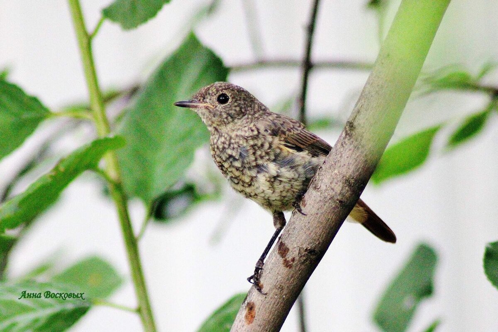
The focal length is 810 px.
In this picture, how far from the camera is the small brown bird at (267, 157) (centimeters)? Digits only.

44

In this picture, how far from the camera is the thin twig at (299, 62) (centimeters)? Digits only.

52

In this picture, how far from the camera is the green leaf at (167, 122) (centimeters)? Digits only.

43

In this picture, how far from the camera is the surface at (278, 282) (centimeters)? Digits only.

33

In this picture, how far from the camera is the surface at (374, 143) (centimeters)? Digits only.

31

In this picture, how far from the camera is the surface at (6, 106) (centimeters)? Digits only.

41

